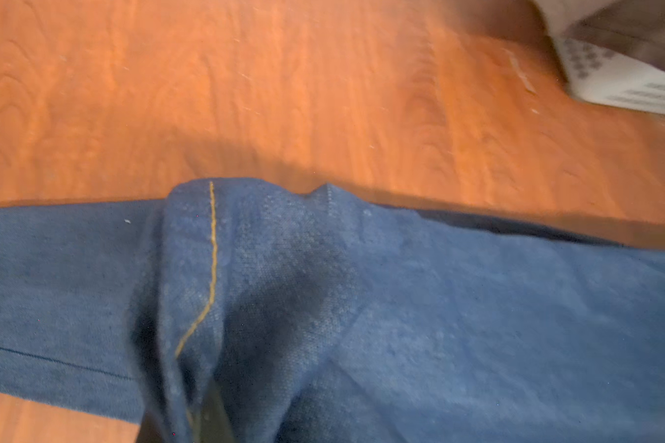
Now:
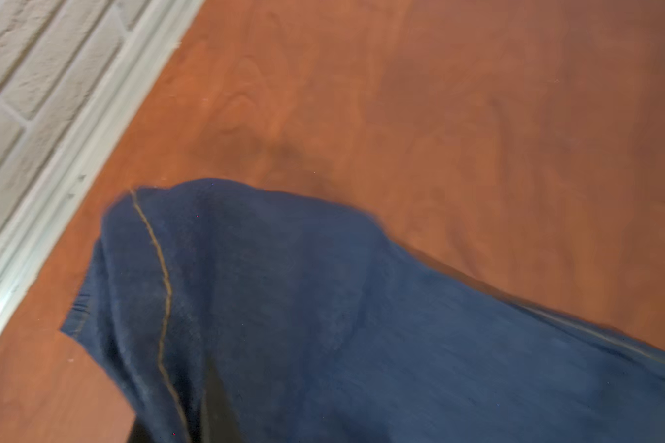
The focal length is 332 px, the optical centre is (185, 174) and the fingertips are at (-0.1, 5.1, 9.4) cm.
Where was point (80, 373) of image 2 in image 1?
out of view
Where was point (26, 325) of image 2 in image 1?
out of view
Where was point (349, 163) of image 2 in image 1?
[108, 119]
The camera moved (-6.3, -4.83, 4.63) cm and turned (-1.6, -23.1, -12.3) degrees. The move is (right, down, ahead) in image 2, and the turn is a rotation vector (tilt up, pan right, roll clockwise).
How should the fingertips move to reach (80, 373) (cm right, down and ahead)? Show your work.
Same point in image 1: out of view, so can't triangulate
Estimated depth ≈ 24.1 cm
Right of the camera ≈ -7.7 cm
Down from the camera ≈ 13.6 cm
From the fingertips = (right, down, depth) - fingertips = (-7.7, 13.6, 24.1) - (-0.1, 5.1, 9.4) = (-7.6, 8.5, 14.7) cm
Between the fingers? no
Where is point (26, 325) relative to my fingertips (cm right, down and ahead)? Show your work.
Same point in image 1: out of view, so can't triangulate
Estimated depth ≈ 26.4 cm
Right of the camera ≈ -12.6 cm
Down from the camera ≈ 11.3 cm
From the fingertips = (right, down, depth) - fingertips = (-12.6, 11.3, 26.4) - (-0.1, 5.1, 9.4) = (-12.5, 6.2, 17.0) cm
Between the fingers? no
